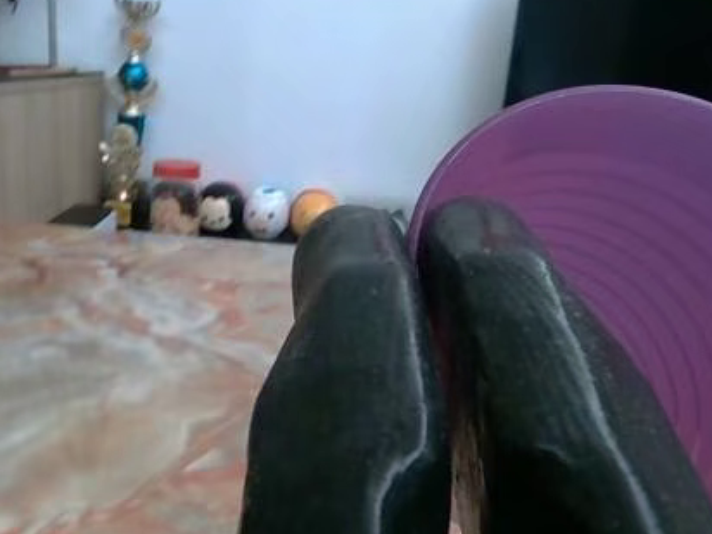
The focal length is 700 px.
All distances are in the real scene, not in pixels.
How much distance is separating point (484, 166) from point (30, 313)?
0.616m

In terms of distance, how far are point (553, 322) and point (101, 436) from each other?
1.407 feet

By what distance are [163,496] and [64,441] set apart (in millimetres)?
86

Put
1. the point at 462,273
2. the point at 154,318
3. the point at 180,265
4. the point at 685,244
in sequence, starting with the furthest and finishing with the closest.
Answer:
the point at 180,265
the point at 154,318
the point at 685,244
the point at 462,273

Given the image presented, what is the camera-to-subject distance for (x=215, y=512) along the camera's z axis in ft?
1.263

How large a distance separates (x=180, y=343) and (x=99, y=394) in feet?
0.401

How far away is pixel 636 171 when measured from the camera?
4.51 inches

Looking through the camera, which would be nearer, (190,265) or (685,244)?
(685,244)

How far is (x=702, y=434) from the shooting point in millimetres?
117

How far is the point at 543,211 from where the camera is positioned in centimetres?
11.5

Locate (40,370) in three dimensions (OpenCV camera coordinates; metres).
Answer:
(-0.238, 0.078, 0.518)

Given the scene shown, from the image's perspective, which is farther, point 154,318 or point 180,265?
point 180,265

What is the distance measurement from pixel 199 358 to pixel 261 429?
537 mm

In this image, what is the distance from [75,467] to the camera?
0.402m

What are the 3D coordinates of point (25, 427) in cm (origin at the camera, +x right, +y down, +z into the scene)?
(-21.1, 10.2, 43.7)

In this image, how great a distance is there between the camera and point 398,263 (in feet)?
0.246

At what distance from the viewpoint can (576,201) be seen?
0.379 feet

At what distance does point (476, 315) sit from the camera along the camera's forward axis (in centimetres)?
6.8

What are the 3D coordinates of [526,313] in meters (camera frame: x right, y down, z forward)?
(0.016, 0.004, 0.066)

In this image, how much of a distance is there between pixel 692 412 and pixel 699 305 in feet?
0.058

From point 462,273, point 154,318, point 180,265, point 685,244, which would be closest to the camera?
point 462,273

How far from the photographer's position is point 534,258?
0.075 meters

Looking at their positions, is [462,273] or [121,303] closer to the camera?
[462,273]
